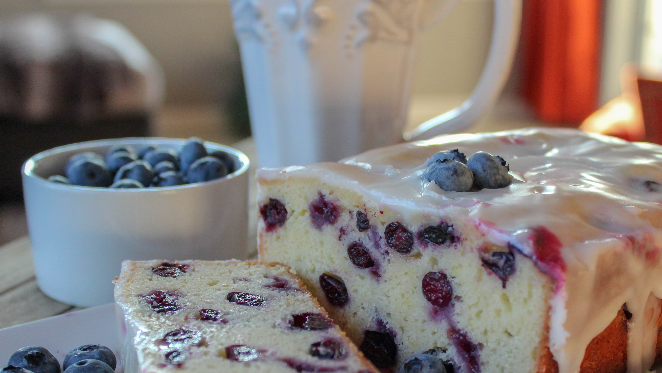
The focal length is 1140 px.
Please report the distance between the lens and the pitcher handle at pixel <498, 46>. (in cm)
48.2 cm

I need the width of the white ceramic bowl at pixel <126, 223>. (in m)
0.075 m

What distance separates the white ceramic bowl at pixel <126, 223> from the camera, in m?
0.386 m

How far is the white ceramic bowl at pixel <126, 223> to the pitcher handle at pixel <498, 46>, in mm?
184 mm

